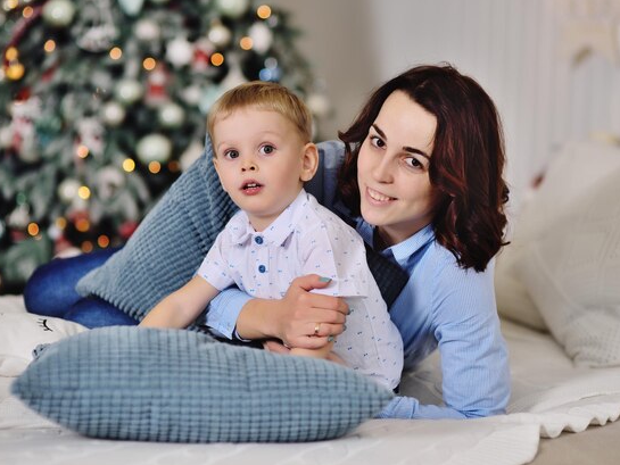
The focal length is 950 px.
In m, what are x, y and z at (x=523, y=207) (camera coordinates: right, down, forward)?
(0.66, -0.08, 2.94)

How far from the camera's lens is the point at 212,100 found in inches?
145

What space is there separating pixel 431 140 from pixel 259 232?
33 cm

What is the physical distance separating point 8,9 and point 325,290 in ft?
9.34

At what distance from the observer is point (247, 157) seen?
1.58 m

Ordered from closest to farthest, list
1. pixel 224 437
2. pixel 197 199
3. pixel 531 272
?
1. pixel 224 437
2. pixel 197 199
3. pixel 531 272

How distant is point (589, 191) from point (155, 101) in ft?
6.35

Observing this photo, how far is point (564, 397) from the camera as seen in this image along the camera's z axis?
1.79 m

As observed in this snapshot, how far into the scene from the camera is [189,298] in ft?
5.69

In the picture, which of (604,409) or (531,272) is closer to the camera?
(604,409)

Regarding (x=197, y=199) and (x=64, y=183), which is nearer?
(x=197, y=199)

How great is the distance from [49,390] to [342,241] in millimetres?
545

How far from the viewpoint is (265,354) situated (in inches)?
53.4

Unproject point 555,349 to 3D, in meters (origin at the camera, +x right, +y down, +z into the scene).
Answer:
(0.59, 0.28, 2.27)

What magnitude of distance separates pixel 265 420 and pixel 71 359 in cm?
28

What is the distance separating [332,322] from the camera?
1.48 m

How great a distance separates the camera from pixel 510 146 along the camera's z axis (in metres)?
3.98

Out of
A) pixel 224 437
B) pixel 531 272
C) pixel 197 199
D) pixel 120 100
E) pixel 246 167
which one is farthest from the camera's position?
pixel 120 100

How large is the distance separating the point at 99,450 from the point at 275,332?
41 centimetres

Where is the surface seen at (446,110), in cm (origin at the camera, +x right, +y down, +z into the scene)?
(23, -20, 159)

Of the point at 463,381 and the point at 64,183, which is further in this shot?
the point at 64,183

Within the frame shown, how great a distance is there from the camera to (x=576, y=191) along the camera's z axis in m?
2.58

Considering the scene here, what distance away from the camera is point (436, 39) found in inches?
181
